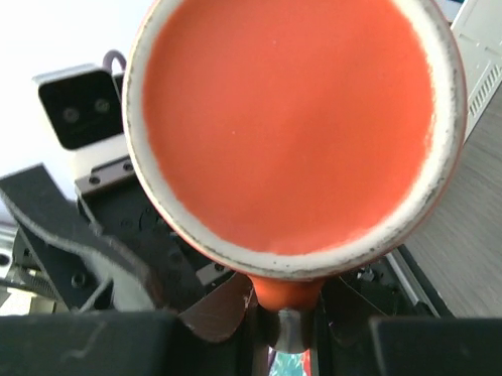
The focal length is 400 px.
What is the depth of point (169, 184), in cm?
7.7
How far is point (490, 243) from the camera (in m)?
0.40
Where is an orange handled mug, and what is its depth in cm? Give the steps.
Pixel: (294, 109)
Endpoints: (127, 138), (462, 138)
Size in the image = 462 - 127 = 335 px
Actual size ≈ 6.4 cm
Depth = focal length × actual size / size in the image = 400 × 6.4 / 335 = 7.6 cm
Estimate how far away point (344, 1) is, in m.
0.07
